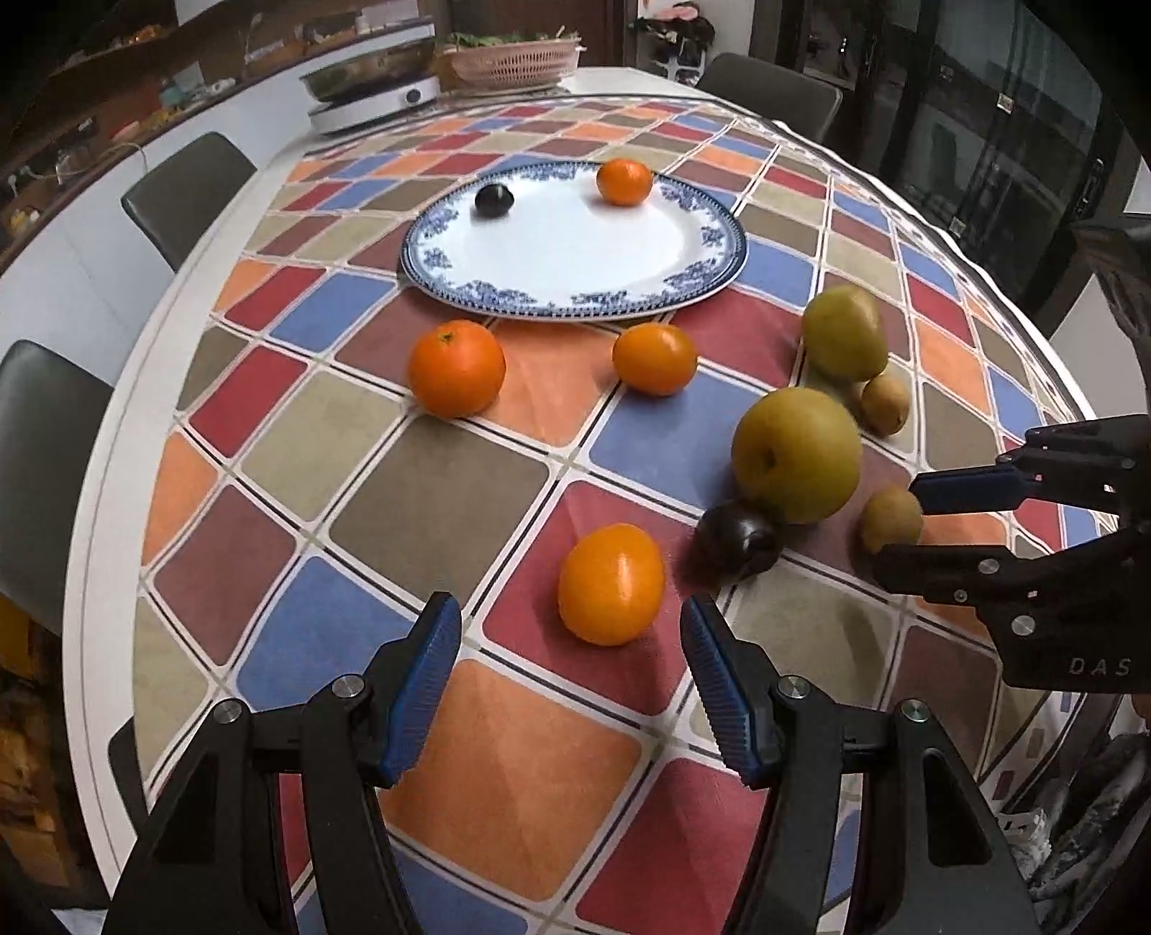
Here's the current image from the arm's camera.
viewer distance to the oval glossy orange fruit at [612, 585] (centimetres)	12.1
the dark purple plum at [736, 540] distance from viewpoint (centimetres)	12.9
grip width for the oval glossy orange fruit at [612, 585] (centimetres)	3.1
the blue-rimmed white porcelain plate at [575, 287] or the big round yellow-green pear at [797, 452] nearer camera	big round yellow-green pear
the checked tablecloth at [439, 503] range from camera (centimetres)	16.2
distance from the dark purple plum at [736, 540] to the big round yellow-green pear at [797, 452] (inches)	1.3
